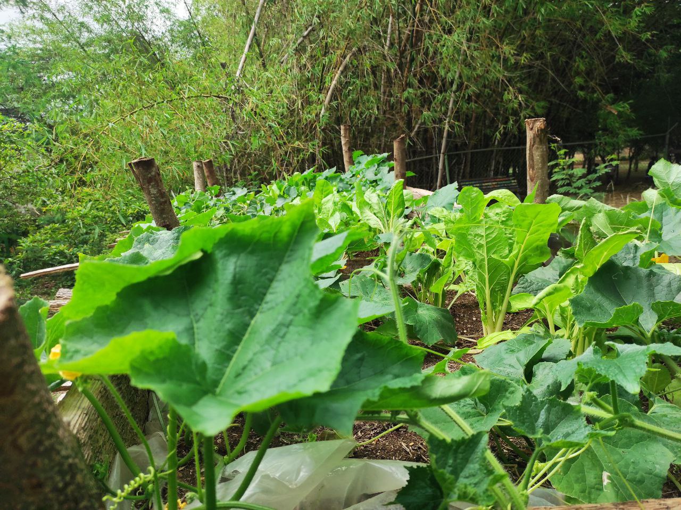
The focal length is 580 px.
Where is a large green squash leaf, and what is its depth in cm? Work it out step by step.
Location: (222, 325)
Endpoints: (60, 360), (353, 303)
Size in the image = sqrt((353 - 60)^2 + (360 - 303)^2) = 298 px
Real size: about 22.0 cm
Depth = focal length * real size / size in the image = 580 * 22.0 / 298 = 42.8 cm
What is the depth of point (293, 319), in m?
0.426
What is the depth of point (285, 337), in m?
0.423
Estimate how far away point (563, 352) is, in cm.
63.8
